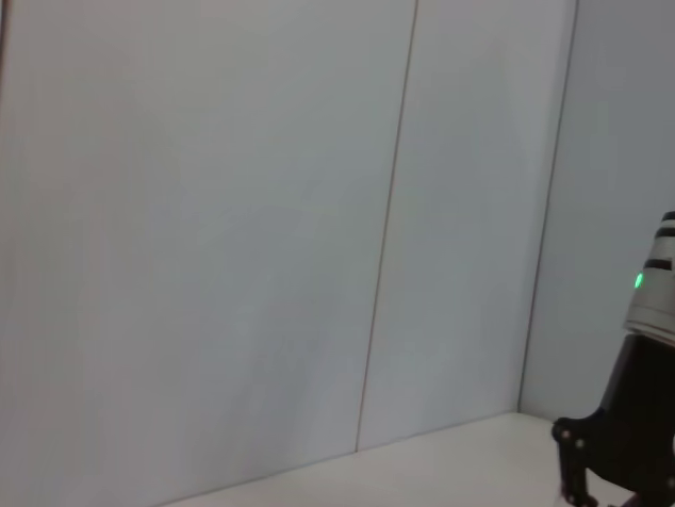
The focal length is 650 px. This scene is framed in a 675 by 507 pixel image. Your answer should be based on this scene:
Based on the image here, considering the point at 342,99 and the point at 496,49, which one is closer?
the point at 342,99

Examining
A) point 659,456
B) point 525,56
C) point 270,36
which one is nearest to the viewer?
point 659,456

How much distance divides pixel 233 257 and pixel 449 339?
0.37 meters

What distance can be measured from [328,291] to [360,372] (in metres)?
0.11

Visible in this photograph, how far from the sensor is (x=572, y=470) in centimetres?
42.6

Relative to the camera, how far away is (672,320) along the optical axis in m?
0.41

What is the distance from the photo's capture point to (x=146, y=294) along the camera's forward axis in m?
0.47

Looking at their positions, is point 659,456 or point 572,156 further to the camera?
point 572,156

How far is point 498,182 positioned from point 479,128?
8.9cm

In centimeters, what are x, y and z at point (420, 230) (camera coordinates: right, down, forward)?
(9.2, -2.6, 72.4)

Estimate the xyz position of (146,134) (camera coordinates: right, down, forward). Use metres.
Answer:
(-0.133, -0.083, 0.452)

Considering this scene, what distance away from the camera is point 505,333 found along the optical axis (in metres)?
0.91

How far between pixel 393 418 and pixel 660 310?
14.60 inches

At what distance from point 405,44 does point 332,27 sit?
0.11 m

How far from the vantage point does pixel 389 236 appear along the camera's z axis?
26.86 inches

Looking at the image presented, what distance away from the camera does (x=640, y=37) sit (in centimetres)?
89.6

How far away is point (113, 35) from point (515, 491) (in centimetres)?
54.1

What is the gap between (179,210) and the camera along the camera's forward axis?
1.576 ft

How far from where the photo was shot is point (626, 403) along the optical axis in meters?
0.42

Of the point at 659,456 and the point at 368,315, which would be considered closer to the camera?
the point at 659,456

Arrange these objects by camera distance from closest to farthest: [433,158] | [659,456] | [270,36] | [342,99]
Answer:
[659,456]
[270,36]
[342,99]
[433,158]

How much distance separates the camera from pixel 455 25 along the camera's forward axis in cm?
72.3

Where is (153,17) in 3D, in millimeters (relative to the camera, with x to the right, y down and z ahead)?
(-125, -161, 446)
